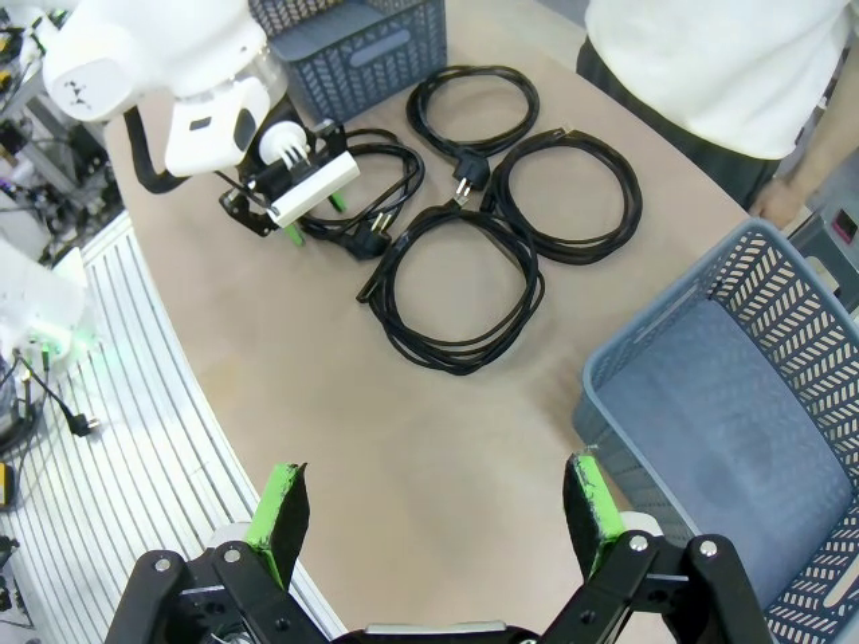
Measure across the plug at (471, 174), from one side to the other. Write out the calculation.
True size ≈ 3.5 cm
Edge pixels: (455, 171), (488, 178)
Apparent size = √((488 − 455)² + (178 − 171)²) = 34 px
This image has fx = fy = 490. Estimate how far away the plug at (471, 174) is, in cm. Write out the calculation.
Distance from the camera = focal length × true size / apparent size = 490 × 3.5 / 34 = 50.4 cm
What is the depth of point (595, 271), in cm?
46.3
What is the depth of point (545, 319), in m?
0.451
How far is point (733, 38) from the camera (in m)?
0.370
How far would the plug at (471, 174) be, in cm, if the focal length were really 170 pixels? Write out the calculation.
Distance from the camera = focal length × true size / apparent size = 170 × 3.5 / 34 = 17.5 cm
